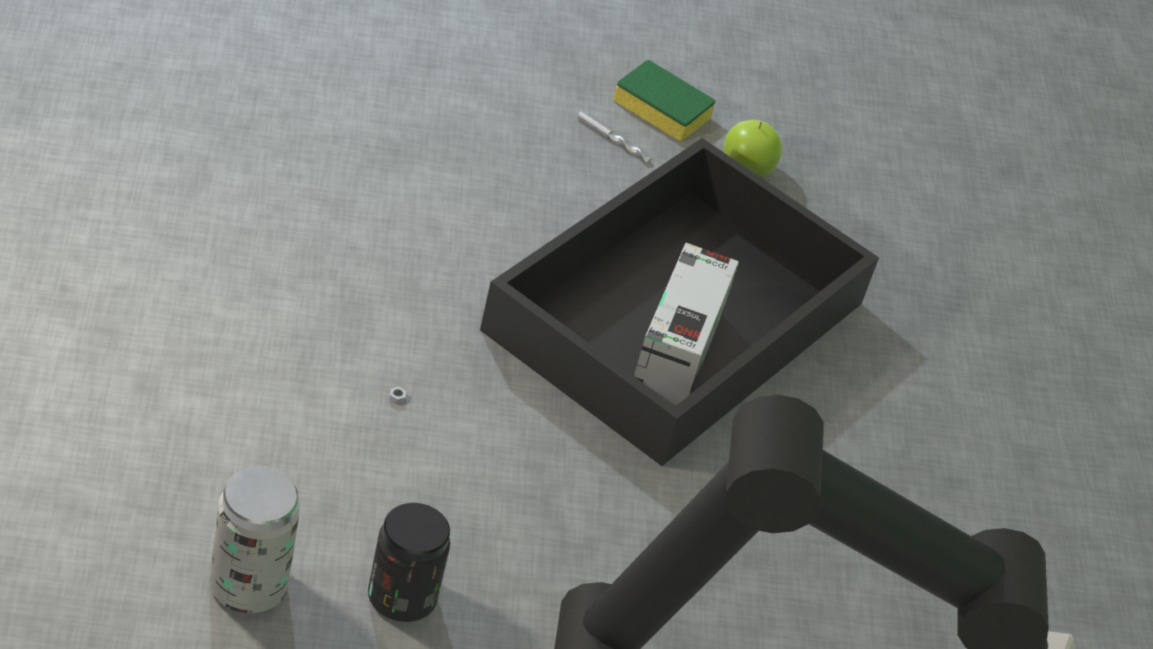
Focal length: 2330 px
Question: Report the depth value at the jar at (254,539). (Unit: m) Number only.
Answer: 2.14

Question: If you measured straight from point (1088,309) to the sponge at (664,100) with a ruler, what would you get (m)? Number only.
Answer: 0.57

Question: How long would a straight line from the nut at (399,392) to the jar at (254,539) be (m)? Number only.
Answer: 0.36

Question: Which is nearer to the camera, would you say: the sponge at (664,100) or the nut at (399,392)?
Answer: nut

Question: What's the camera depth reading for point (1088,309) (m)? Number only.
Answer: 2.77

Question: Guess how far point (875,574) is from the lens. (Unit: m) Number only.
Answer: 2.41

